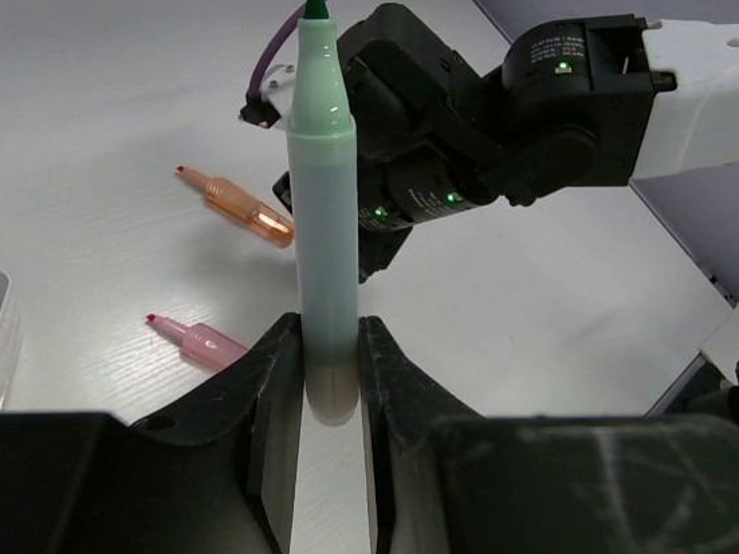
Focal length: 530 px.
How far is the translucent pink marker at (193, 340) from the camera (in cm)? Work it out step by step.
Actual size ~ 2.5 cm
Edge pixels: (186, 355), (201, 324)
Size in pixels = sqrt((201 - 186)**2 + (355 - 324)**2) = 34 px
Distance from the camera = focal length * actual size / size in pixels = 530 * 2.5 / 34 = 39.0 cm
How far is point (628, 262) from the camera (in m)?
0.661
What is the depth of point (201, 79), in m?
0.527
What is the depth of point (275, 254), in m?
0.463
